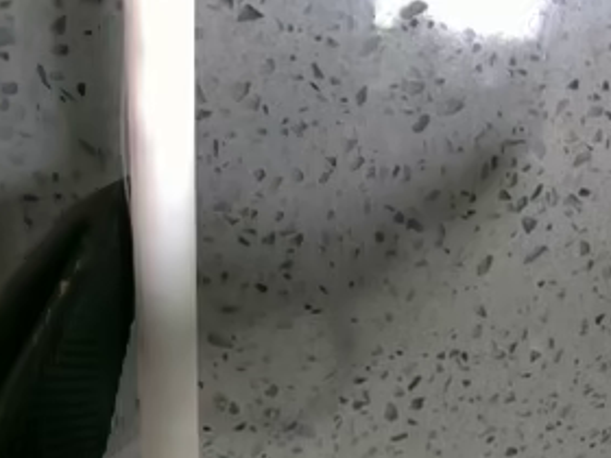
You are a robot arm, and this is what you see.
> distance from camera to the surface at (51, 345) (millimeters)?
88
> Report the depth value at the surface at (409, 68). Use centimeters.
14.3
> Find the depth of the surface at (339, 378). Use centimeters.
16.7
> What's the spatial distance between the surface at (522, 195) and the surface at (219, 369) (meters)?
0.079
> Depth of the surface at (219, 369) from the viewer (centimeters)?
16.0
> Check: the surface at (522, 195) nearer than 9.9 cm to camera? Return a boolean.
False
